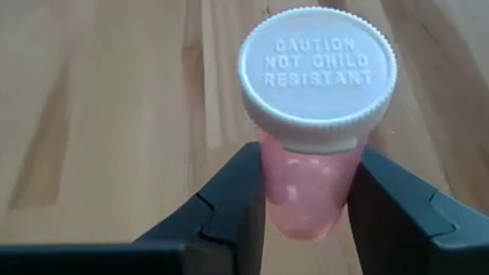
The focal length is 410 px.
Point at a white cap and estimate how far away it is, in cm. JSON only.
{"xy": [318, 64], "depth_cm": 6.9}
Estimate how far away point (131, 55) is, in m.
0.294
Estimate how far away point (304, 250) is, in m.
0.206
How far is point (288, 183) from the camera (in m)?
0.085
